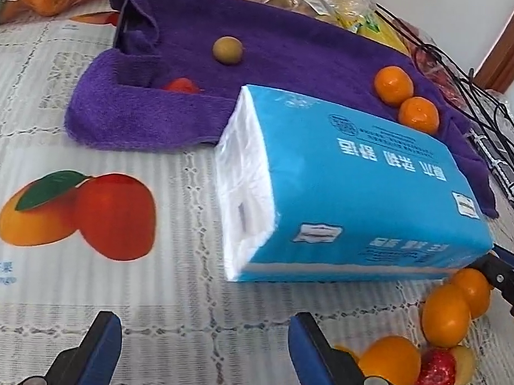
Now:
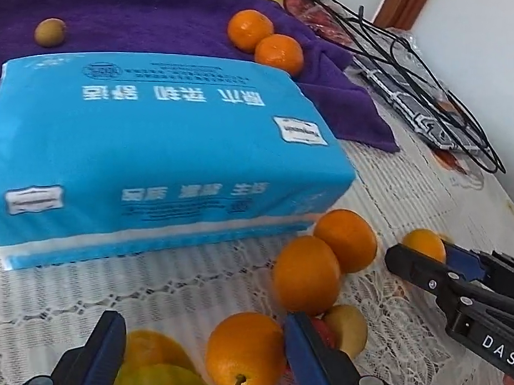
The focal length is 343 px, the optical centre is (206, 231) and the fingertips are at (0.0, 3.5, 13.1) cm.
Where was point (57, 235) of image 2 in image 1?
[302, 260]
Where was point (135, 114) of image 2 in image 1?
[378, 174]
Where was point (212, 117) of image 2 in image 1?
[421, 186]
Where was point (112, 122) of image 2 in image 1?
[366, 178]
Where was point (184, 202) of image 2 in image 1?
[399, 251]
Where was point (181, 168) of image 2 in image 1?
[410, 227]
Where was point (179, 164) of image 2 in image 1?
[409, 224]
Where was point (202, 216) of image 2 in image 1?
[398, 261]
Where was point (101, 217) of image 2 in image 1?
[346, 253]
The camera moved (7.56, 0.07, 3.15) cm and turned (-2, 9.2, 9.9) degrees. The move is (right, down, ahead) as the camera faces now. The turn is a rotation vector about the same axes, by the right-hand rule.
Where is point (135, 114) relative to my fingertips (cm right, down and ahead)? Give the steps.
Match in image 1: (378, 174)
Lens distortion: too large to triangulate
Depth by eye: about 11.8 cm
Right of the camera: about -2.6 cm
Down from the camera: about -4.3 cm
Offset = (right, down, depth) - fingertips = (-2.6, -4.3, 11.8) - (0.0, 3.5, 13.1) = (-2.6, -7.8, -1.3) cm
Between the fingers? no
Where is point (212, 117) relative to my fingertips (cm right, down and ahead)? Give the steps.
Match in image 1: (421, 186)
Lens distortion: too large to triangulate
Depth by eye: about 13.0 cm
Right of the camera: about 0.3 cm
Down from the camera: about -4.5 cm
Offset = (right, down, depth) - fingertips = (0.3, -4.5, 13.0) - (0.0, 3.5, 13.1) = (0.3, -8.0, -0.1) cm
Between the fingers? no
